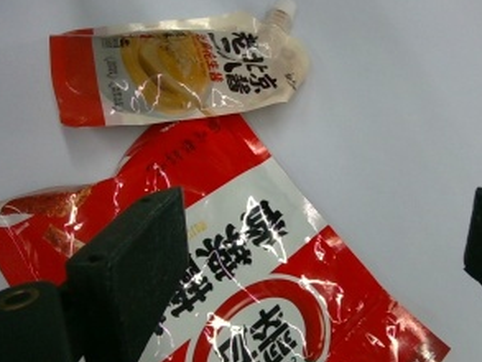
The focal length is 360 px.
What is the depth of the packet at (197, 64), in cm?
22.8
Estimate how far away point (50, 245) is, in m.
0.173
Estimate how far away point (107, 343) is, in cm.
6.5
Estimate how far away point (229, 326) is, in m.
0.193
